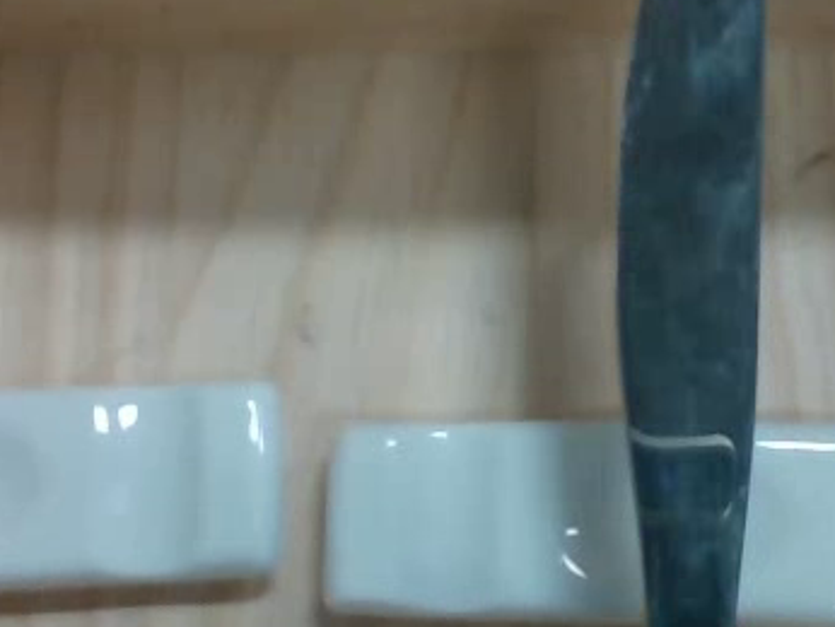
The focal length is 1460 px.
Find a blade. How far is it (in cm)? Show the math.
Position in the image: (691, 201)
Opposite edges: (622, 336), (757, 339)
Span in the image = √((757 - 622)² + (339 - 336)²) = 135 px
True span ≈ 1.6 cm
Distance = focal length · true span / span in the image = 1460 · 1.6 / 135 = 17.3 cm
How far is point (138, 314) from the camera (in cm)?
26.0
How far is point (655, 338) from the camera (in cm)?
17.0
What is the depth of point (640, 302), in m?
0.170
